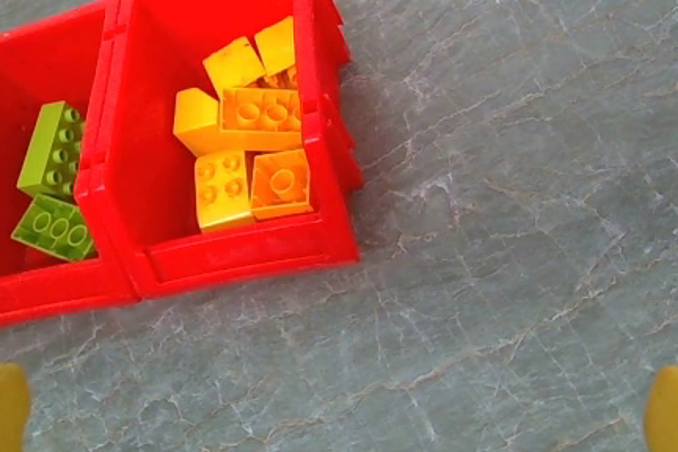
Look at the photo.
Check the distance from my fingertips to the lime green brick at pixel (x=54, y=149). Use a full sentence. From the end effector fingertips to the lime green brick at pixel (x=54, y=149) it is 35.3 centimetres.
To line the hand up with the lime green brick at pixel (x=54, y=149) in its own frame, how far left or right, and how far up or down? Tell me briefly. Go 18.2 centimetres to the left and 9.1 centimetres down.
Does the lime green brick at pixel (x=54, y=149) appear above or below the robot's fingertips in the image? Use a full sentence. The lime green brick at pixel (x=54, y=149) appears above the robot's fingertips in the image.
